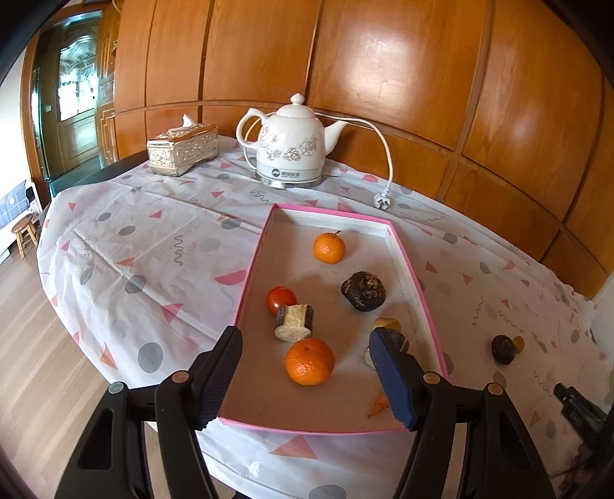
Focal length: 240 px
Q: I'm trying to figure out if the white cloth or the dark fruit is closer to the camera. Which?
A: dark fruit
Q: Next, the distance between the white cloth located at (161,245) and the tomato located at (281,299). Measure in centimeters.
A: 20.1
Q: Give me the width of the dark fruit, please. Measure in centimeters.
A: 4.1
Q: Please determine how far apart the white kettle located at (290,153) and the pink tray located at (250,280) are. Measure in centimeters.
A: 29.2
